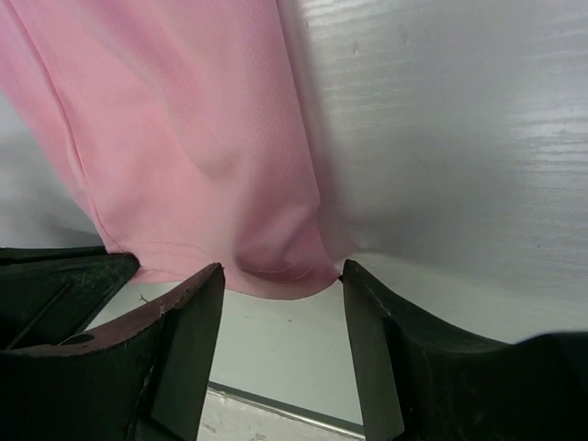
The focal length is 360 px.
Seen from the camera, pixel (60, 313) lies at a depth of 21.1 cm.
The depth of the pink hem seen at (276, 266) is 16.4 cm.
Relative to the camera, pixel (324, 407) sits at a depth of 22.9 cm.
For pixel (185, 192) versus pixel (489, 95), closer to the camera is pixel (489, 95).
